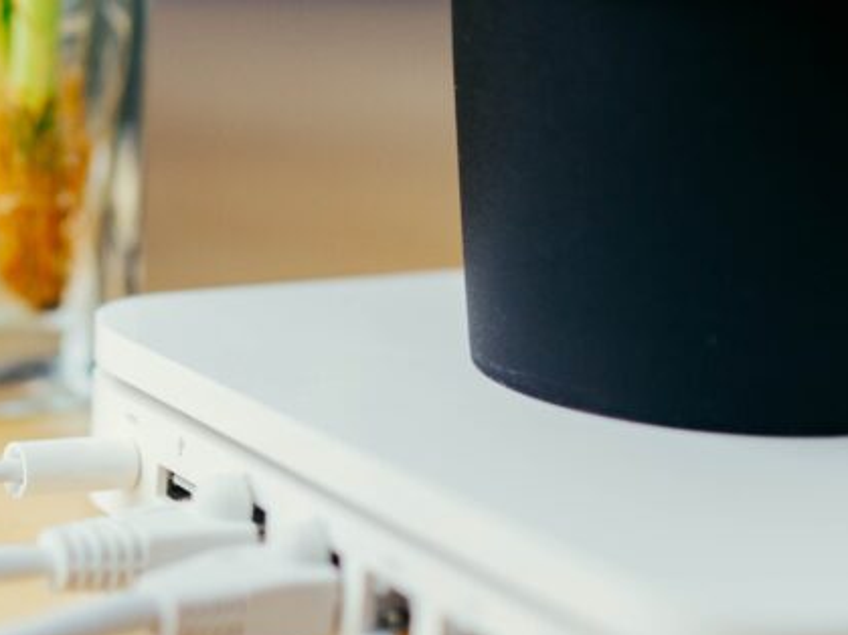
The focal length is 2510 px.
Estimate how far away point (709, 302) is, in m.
0.321
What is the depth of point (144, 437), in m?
0.358
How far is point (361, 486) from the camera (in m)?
0.312
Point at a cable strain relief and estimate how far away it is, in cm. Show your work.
Position in the image: (73, 466)
Edge pixels: (7, 460), (140, 464)
Apparent size = √((140 - 7)² + (464 - 460)²) = 133 px
Real size ≈ 1.9 cm
Depth = focal length × real size / apparent size = 2510 × 1.9 / 133 = 35.9 cm
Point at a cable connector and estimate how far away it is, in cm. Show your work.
Position in the image: (148, 536)
Edge pixels: (51, 567), (251, 506)
Apparent size = √((251 - 51)² + (567 - 506)²) = 209 px
Real size ≈ 2.7 cm
Depth = focal length × real size / apparent size = 2510 × 2.7 / 209 = 32.4 cm
